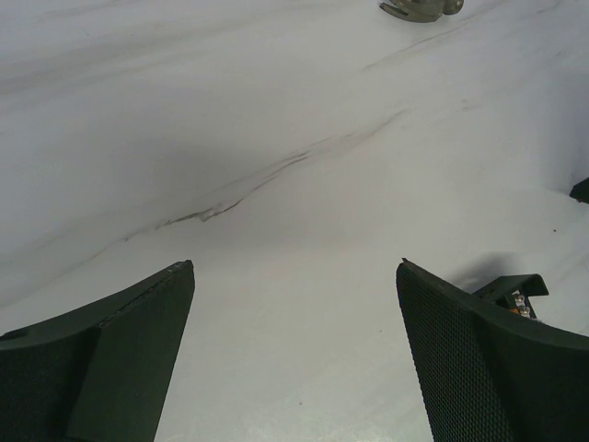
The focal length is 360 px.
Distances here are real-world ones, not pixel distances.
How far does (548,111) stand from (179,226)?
379 millimetres

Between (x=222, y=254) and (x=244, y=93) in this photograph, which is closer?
(x=222, y=254)

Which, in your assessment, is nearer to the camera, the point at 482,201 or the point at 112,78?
the point at 112,78

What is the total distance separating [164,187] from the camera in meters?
0.238

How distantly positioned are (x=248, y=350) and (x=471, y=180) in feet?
0.779

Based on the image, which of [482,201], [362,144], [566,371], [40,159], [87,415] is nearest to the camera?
[566,371]

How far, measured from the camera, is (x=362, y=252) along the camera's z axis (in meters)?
0.272

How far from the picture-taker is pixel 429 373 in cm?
11.3

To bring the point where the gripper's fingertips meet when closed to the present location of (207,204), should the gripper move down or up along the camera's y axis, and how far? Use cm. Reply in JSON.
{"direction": "up", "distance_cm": 3.0}

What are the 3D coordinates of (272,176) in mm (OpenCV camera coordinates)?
(-16, -33, 262)

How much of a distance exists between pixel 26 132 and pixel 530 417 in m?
0.275

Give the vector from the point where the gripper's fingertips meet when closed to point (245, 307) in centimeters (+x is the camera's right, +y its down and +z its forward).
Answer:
(-2.7, 3.8, 9.0)

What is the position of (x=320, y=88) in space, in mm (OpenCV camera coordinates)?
(21, -107, 287)

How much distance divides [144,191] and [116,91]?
0.071m

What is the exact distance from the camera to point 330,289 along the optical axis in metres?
0.260

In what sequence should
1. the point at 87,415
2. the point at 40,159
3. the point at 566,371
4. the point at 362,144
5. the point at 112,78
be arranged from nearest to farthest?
the point at 566,371
the point at 87,415
the point at 40,159
the point at 112,78
the point at 362,144

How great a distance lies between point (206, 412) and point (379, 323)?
0.133 m

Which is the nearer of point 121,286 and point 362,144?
point 121,286

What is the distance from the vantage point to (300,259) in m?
0.257

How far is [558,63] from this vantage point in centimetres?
38.5

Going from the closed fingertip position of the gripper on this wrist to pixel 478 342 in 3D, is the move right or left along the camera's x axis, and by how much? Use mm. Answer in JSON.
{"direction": "right", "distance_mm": 48}

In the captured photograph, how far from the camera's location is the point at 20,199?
0.698 ft

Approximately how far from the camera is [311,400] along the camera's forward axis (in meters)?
0.242

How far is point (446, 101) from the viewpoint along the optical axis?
326 mm

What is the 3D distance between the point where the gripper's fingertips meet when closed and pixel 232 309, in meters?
0.102

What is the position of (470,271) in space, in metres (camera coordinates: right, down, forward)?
(0.147, 0.041, 0.299)

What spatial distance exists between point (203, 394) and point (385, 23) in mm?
332
